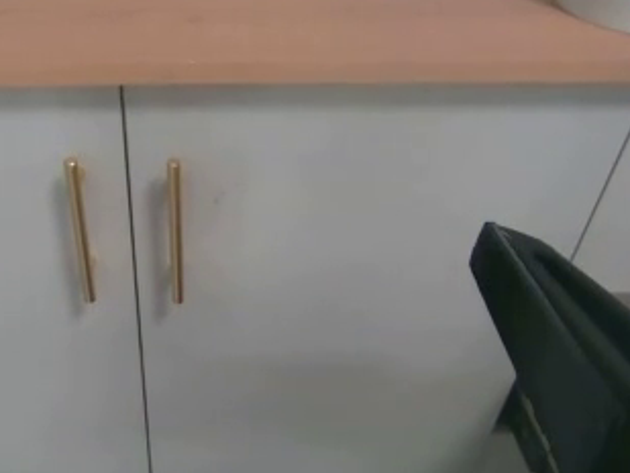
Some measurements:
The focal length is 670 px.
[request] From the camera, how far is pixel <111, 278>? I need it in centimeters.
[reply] Close to 60.7 centimeters.
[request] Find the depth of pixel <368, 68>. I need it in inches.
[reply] Estimated at 20.0 inches.
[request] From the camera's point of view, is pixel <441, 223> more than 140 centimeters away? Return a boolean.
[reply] False
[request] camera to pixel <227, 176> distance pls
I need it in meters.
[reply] Its depth is about 0.558 meters.
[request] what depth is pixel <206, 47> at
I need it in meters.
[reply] It's about 0.503 meters away.
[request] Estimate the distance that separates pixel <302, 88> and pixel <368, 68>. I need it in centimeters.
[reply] I'd say 5.0 centimeters.
